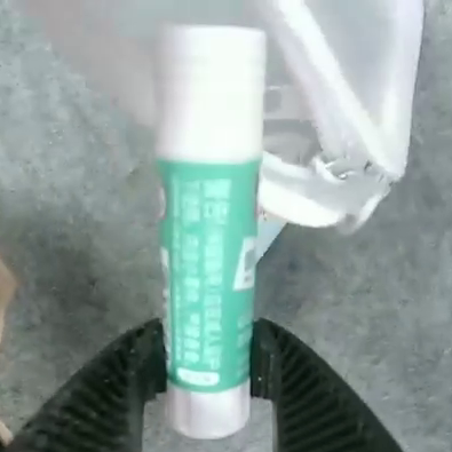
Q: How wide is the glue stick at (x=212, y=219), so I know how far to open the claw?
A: 2.1 centimetres
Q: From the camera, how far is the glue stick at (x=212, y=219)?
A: 11.1 centimetres
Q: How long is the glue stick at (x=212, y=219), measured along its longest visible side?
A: 9.3 centimetres
